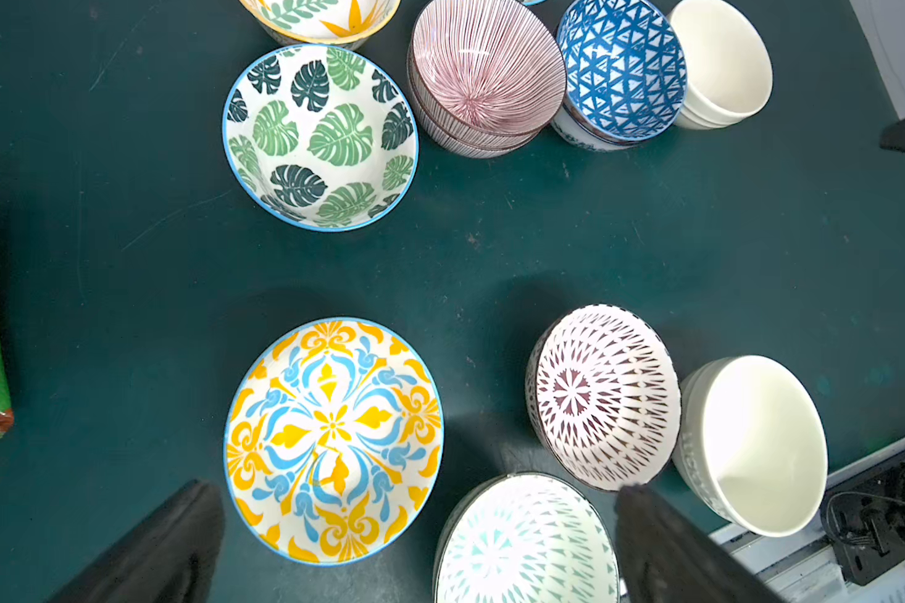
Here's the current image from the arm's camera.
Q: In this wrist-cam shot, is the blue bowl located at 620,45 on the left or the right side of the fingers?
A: Confirmed: right.
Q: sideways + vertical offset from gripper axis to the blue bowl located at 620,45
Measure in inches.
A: To line the gripper up with the blue bowl located at 620,45 in its own frame, it should move 6.8 in to the right and 3.5 in up.
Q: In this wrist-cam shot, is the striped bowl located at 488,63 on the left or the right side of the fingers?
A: Confirmed: right.
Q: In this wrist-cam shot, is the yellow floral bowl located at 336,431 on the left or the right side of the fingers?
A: Confirmed: left.
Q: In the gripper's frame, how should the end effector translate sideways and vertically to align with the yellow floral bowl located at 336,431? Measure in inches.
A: You'd move 2.1 in to the left and 4.7 in down.
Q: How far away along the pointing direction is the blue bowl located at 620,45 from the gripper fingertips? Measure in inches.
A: 13.3 in more.
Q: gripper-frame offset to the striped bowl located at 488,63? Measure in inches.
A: In the gripper's own frame, the offset from the fingertips to the striped bowl located at 488,63 is 2.2 in to the right, 3.0 in up and 11.8 in forward.
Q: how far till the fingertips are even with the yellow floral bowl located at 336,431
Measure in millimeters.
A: Estimated 134 mm.
